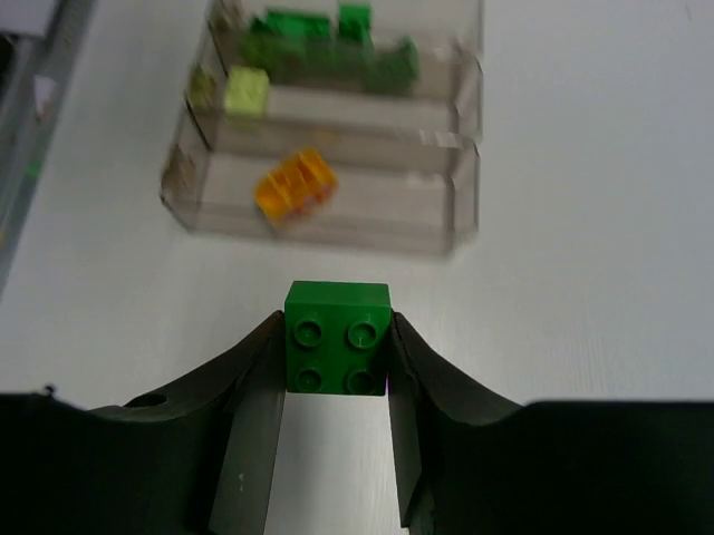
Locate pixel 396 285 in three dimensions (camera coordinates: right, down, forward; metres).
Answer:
(0.032, 0.010, 0.363)

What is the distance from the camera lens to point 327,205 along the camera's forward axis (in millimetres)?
378

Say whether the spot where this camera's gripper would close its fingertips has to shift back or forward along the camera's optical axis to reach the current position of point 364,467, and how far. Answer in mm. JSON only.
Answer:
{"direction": "forward", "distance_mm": 172}

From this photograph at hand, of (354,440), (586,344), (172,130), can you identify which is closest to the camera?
(354,440)

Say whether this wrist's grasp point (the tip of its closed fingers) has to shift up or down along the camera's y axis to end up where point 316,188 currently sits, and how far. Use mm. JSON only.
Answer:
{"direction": "up", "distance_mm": 83}

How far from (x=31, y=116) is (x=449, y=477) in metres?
0.484

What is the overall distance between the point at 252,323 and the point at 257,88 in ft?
0.680

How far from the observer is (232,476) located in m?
0.076

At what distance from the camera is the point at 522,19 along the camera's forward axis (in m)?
0.452

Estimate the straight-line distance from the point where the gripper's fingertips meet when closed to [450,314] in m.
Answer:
0.225

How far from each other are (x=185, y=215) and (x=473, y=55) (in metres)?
0.318

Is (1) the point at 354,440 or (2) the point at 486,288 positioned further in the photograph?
(2) the point at 486,288

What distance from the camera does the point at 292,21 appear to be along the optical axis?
0.397 meters

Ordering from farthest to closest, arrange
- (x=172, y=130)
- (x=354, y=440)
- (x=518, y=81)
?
(x=518, y=81) → (x=172, y=130) → (x=354, y=440)

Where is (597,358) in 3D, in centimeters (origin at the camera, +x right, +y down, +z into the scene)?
(19.5, 6.9, 35.3)

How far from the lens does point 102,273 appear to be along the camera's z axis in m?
0.354

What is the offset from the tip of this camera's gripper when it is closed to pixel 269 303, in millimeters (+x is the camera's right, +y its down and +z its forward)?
(-65, 7, 204)

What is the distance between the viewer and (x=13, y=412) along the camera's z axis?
3.3cm

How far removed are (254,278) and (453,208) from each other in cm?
18.1

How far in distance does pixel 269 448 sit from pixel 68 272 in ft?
1.071

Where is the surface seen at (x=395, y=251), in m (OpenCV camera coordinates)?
(0.032, -0.019, 0.371)

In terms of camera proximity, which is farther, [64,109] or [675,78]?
[675,78]

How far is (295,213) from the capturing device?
1.151ft

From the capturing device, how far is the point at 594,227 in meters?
0.387

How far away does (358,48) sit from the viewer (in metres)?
0.356

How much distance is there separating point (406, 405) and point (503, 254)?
313 mm

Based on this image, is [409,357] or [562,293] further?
[562,293]
